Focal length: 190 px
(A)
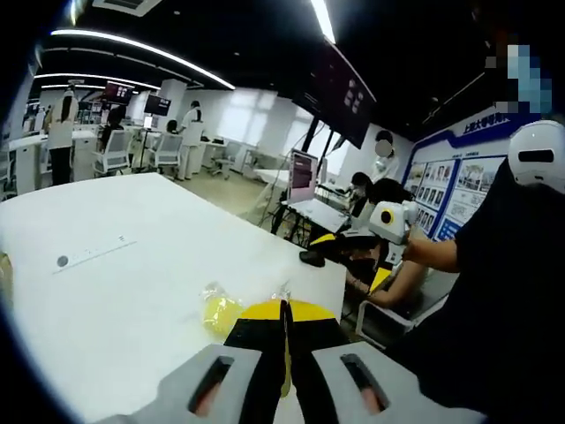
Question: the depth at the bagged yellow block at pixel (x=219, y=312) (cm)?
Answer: 29 centimeters

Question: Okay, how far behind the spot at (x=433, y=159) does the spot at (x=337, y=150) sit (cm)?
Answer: 207 centimeters

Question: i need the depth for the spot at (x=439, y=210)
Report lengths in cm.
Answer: 182 centimeters

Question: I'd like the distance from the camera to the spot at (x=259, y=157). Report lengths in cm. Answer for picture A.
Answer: 465 centimeters

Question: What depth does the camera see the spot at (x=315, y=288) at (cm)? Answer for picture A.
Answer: 51 centimeters

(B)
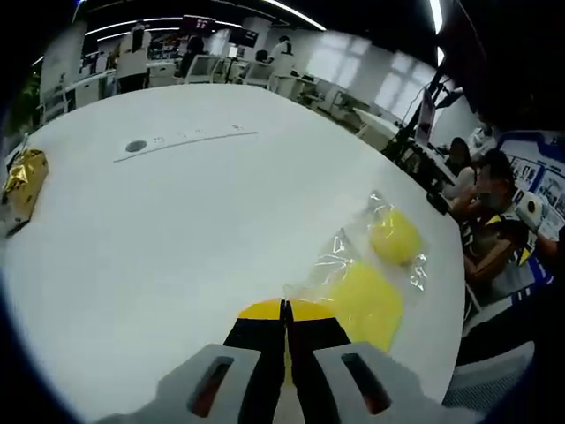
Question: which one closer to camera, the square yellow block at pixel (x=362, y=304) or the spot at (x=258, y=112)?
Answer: The square yellow block at pixel (x=362, y=304)

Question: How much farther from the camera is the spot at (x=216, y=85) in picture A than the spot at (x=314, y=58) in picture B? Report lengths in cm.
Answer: 85 centimeters

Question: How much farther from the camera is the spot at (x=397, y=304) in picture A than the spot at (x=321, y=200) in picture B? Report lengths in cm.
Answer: 39 centimeters

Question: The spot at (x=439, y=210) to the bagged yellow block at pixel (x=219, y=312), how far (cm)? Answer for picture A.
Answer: 260 centimeters

